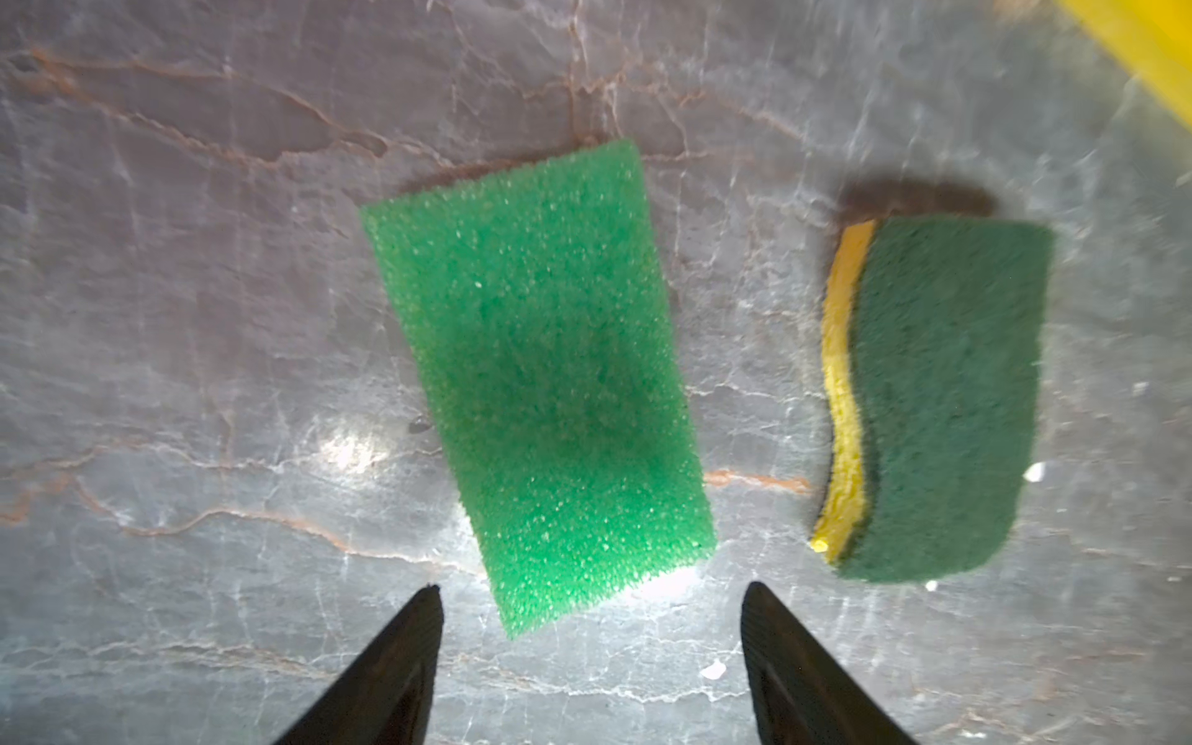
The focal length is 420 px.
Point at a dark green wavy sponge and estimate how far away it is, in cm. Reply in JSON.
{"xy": [519, 259], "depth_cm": 10.2}
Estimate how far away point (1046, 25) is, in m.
0.142
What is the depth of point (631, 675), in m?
0.157
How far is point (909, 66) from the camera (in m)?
0.135
